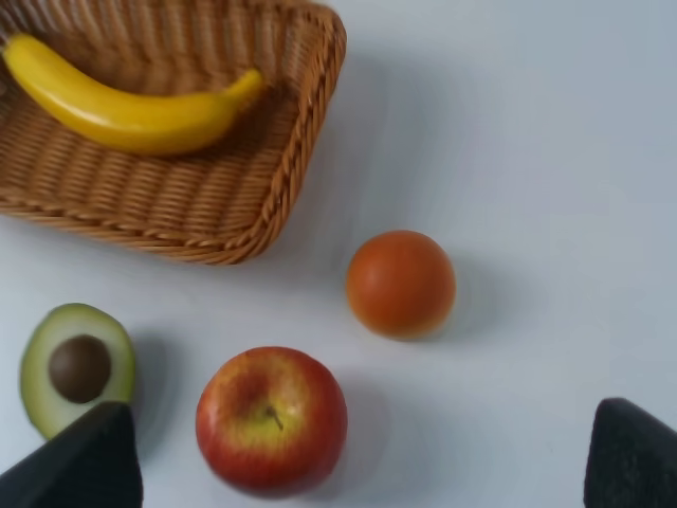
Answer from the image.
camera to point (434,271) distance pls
368 millimeters
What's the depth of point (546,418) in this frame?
374 millimeters
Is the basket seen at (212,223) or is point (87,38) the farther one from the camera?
point (87,38)
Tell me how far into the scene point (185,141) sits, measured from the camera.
430 millimeters
